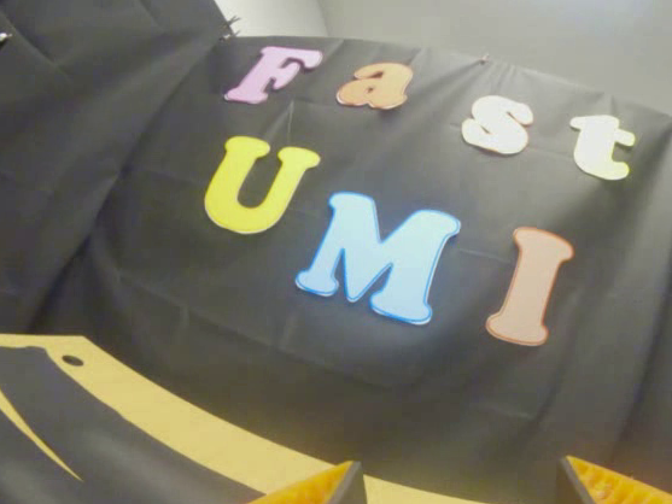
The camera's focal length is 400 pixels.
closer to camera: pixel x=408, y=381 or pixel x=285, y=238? Pixel x=408, y=381
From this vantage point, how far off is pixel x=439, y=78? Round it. 125 centimeters
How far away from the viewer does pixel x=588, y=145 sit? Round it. 99 centimeters
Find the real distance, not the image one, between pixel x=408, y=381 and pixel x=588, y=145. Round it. 98 centimeters
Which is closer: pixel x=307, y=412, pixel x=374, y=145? Pixel x=307, y=412
